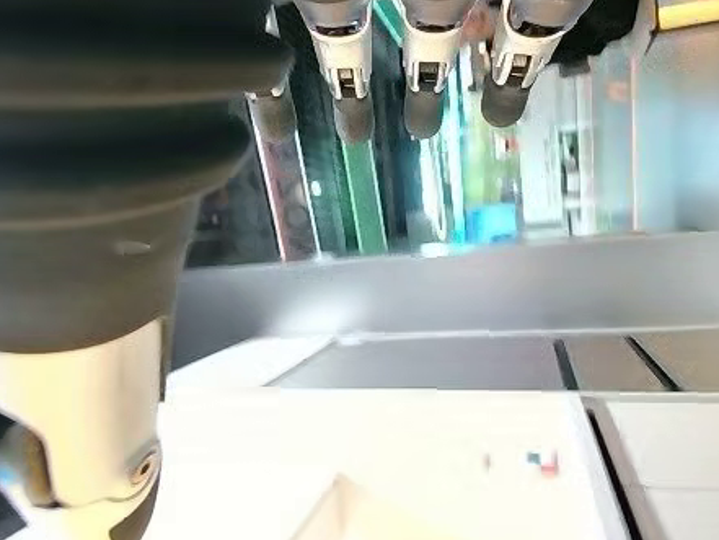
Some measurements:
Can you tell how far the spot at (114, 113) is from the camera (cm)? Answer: 6.5 cm or so.
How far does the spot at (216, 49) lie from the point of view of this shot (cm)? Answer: Looks like 6.7 cm.
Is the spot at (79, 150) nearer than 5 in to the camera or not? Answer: yes
